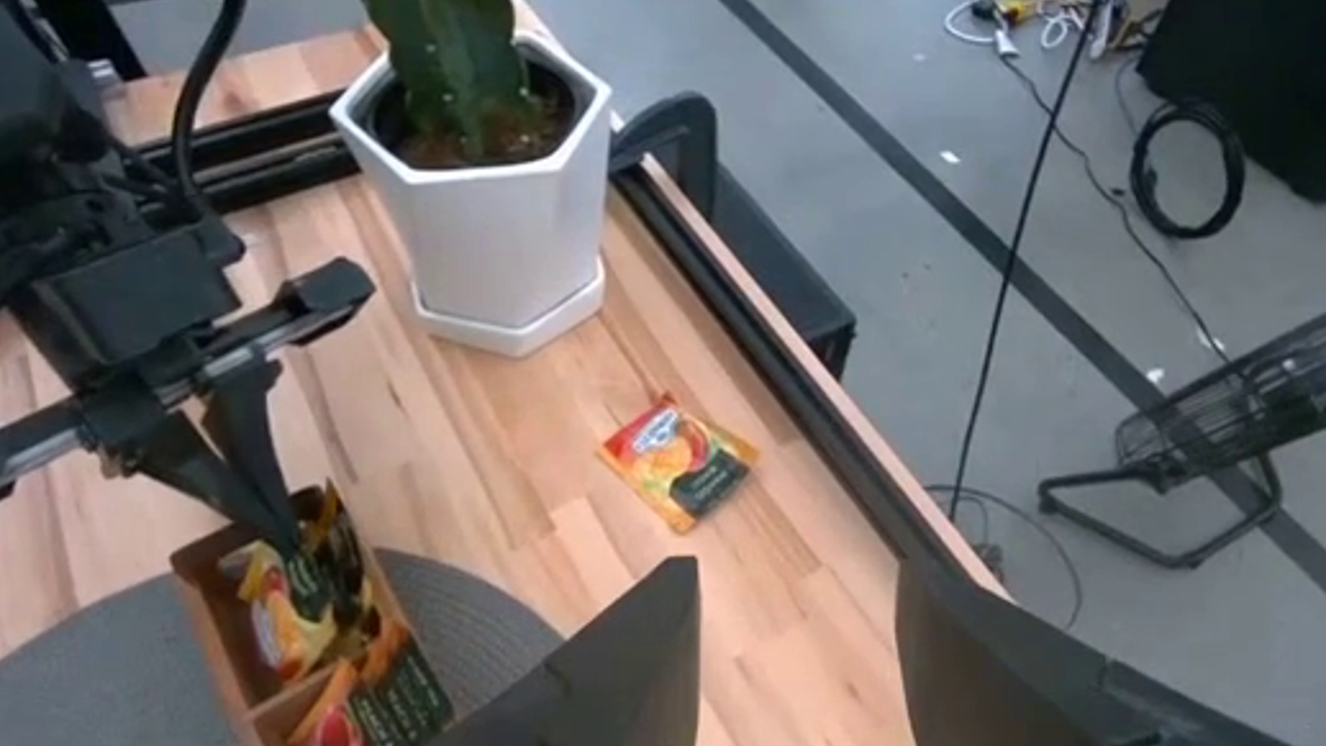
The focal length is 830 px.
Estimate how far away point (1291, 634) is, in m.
1.353
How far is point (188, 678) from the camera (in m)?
0.403
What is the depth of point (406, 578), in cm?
43.8
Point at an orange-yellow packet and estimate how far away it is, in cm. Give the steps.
Location: (675, 457)
Opposite edges: (642, 414), (722, 497)
Size in pixels = sqrt((722 - 642)^2 + (497 - 414)^2) = 115 px
Real size: about 7.0 cm
Distance from the camera = focal length * real size / size in pixels = 830 * 7.0 / 115 = 50.5 cm
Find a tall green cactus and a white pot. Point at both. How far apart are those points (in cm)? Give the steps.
Tall green cactus: at (442, 21), depth: about 38.0 cm
White pot: at (498, 226), depth: about 43.7 cm
Offset across the image: about 8.0 cm
Depth offset = 43.7 - 38.0 = 5.7 cm
Straight-line distance = sqrt(offset across the image^2 + depth offset^2) = sqrt(8.0^2 + 5.7^2) = 9.8 cm
